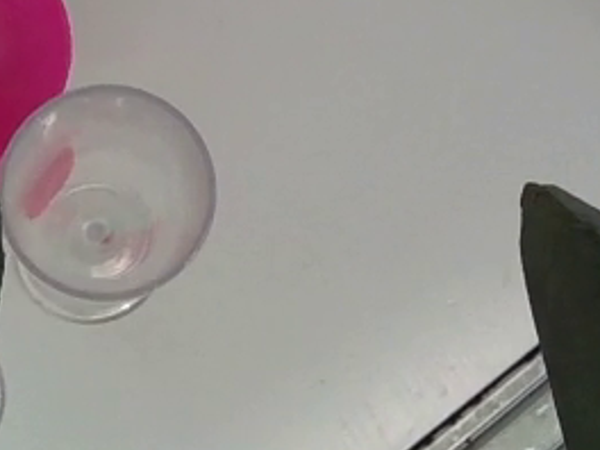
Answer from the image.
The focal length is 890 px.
**Question:** What's the z-distance of the point at [71, 217] from the camera? Roughly is fine. Spell it out.
**Answer:** Twenty-two centimetres

**Question:** For this image, determine the depth of the point at [362, 144]. Roughly is fine. Spell it out.
**Answer:** Forty-six centimetres

**Question:** Give the range difference of the point at [244, 426] relative to the point at [3, 80]. Roughly is fine. Spell it out.
**Answer:** Nine centimetres

**Question:** I'd like to know which is nearer the camera: the point at [548, 335] or the point at [119, 101].
**Answer:** The point at [548, 335]

**Question:** The point at [160, 410] — depth? Roughly is fine. Spell it out.
**Answer:** Forty-two centimetres

**Question:** Please compute the straight-line distance between the point at [3, 80] and the point at [160, 410]. Roughly is fine. Spell it out.
**Answer:** Seventeen centimetres

**Question:** distance the point at [548, 335] and the point at [119, 101]
Roughly is fine. Spell it out.
**Answer:** Thirteen centimetres

**Question:** How much distance lies between the point at [362, 144] and the point at [244, 426], point to point? Roughly is fine. Spell it out.
**Answer:** Fifteen centimetres

